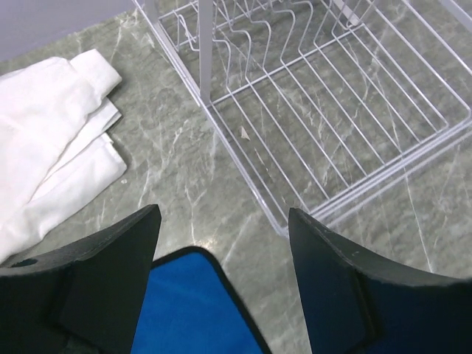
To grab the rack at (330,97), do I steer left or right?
right
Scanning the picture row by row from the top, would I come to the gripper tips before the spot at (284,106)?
no
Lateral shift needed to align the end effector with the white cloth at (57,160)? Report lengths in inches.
left by 9.3
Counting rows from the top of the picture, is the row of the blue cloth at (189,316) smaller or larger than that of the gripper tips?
larger
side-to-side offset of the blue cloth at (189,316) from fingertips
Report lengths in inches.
left by 1.9
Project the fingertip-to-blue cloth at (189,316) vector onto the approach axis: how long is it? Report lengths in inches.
0.3
